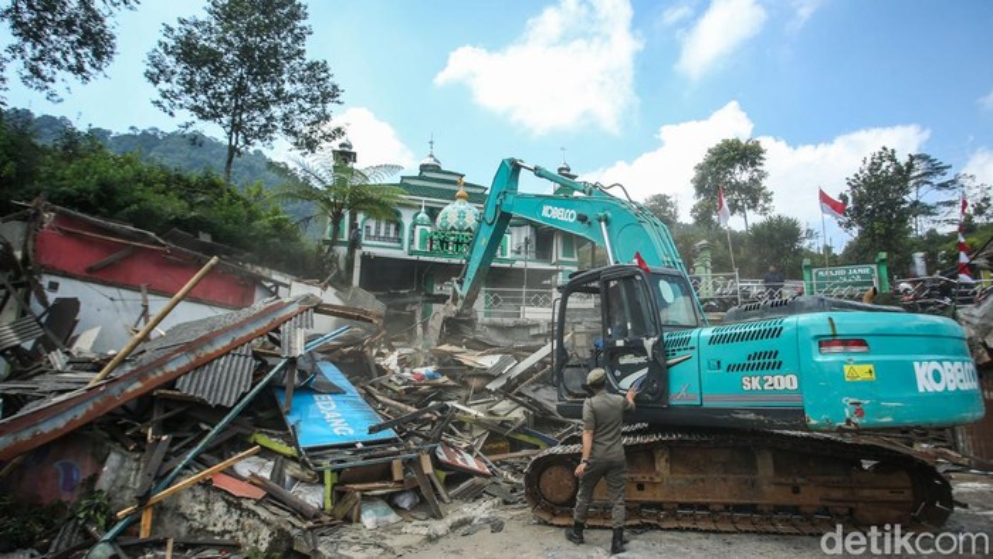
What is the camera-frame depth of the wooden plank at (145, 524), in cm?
508.4
